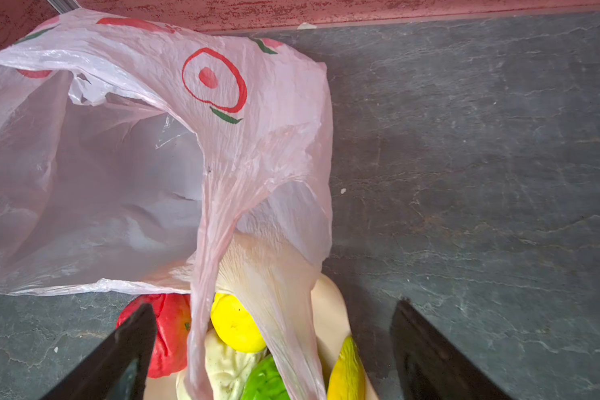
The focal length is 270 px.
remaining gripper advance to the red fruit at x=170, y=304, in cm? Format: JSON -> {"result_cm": 10}
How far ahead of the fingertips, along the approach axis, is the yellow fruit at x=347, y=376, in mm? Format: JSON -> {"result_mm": 51}
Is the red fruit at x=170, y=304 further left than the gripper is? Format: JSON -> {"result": true}
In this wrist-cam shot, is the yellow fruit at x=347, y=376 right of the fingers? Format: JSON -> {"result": true}
